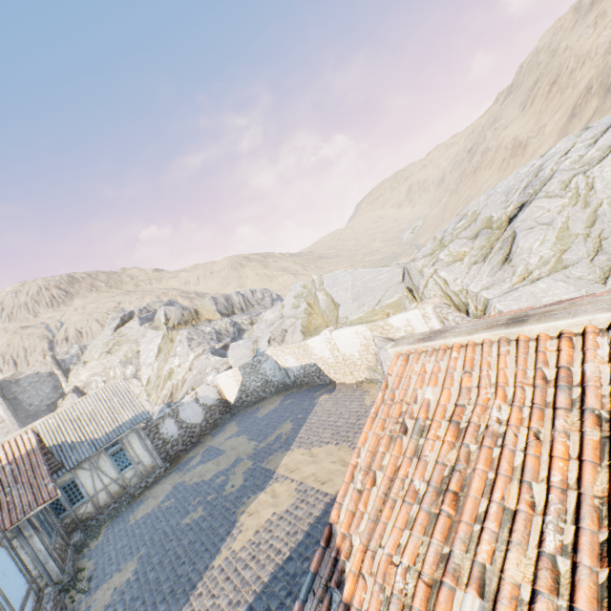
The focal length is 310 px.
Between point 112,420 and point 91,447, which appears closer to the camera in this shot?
point 91,447

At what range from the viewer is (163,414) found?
795 inches

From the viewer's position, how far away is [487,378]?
3.21 m

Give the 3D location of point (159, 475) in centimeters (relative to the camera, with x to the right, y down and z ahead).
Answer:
(-882, 1033, 1852)

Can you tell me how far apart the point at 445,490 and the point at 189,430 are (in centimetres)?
2164

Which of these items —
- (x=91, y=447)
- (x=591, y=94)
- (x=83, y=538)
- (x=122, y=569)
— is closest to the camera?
(x=122, y=569)

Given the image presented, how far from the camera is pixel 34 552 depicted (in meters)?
11.9

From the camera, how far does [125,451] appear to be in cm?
1802

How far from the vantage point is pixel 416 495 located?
2.87m

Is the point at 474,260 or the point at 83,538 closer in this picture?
the point at 474,260

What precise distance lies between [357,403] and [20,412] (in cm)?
5100

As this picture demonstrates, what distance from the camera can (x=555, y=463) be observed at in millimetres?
2264

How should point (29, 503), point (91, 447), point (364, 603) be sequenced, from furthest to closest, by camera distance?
point (91, 447) → point (29, 503) → point (364, 603)

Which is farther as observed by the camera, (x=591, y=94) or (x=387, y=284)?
(x=591, y=94)

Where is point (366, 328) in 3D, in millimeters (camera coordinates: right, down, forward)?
(2890, 1115, 14562)

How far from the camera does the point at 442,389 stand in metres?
3.51

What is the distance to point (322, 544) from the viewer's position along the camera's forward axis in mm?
3166

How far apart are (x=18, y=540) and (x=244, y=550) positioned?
32.2 ft

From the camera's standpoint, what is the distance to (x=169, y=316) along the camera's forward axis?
138 ft

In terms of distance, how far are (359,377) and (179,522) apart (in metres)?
10.2

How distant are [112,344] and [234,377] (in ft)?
109

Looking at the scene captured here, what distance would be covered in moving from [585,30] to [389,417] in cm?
9879

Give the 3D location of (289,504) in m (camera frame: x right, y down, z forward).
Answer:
(-0.51, 6.49, 9.95)
